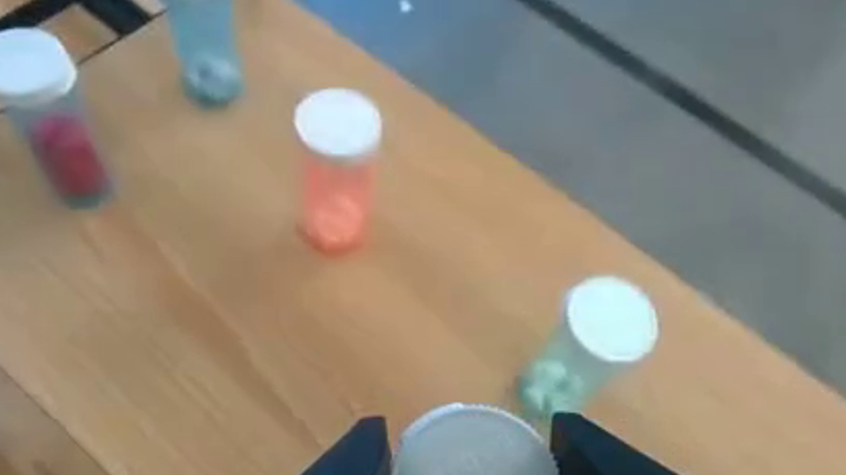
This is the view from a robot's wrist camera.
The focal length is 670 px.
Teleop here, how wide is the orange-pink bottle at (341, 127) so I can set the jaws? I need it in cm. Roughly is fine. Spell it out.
two centimetres

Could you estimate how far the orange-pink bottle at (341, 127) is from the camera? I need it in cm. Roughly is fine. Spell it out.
twenty centimetres

